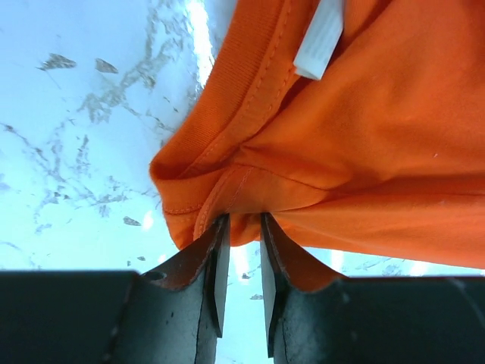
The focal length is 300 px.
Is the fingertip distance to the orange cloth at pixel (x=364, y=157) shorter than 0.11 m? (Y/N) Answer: Y
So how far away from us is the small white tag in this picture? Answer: roughly 0.091 m
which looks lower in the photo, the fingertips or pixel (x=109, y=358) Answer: pixel (x=109, y=358)
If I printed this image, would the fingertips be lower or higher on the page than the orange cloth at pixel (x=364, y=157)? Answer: lower
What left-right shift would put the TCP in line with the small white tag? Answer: 0.026 m right
